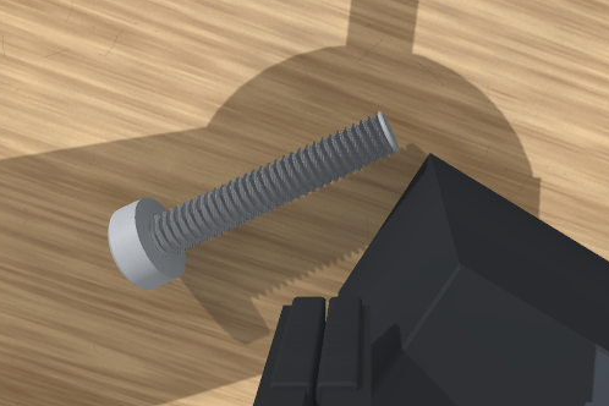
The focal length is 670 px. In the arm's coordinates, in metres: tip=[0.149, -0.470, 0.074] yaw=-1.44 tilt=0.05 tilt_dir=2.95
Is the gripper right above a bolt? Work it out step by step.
Bolt: at (179, 229)
Spot straight below the gripper: (347, 201)
Error right in the picture ≈ -0.057 m
Error up in the picture ≈ -0.003 m
Picture right, in the arm's axes = (cos(yaw), sin(yaw)) = (cos(-1.44), sin(-1.44)) = (0.130, -0.991)
Picture up, in the arm's axes = (-sin(yaw), cos(yaw)) = (0.991, 0.130)
Move = error right * picture right + error up * picture up = -0.057 * (0.130, -0.991) + (-0.003) * (0.991, 0.130) = (-0.010, 0.056) m
Target = tip + move = (0.149, -0.470) + (-0.010, 0.056) = (0.139, -0.414) m
Distance to move = sqrt((-0.010)^2 + 0.056^2) = 0.057 m
Lined up (within 0.02 m)? 0.057 >= 0.02, so no
